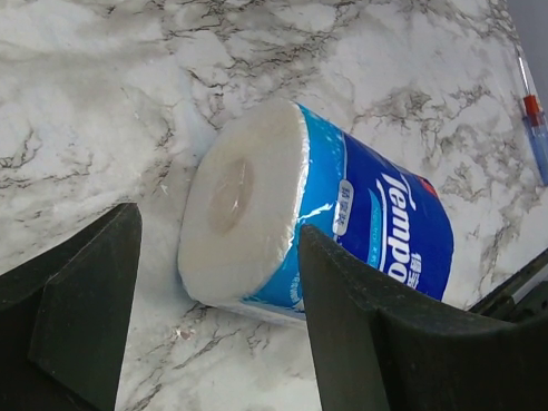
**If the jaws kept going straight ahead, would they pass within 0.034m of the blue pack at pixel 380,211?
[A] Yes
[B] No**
[B]

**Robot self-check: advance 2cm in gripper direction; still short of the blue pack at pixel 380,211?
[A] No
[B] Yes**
[B]

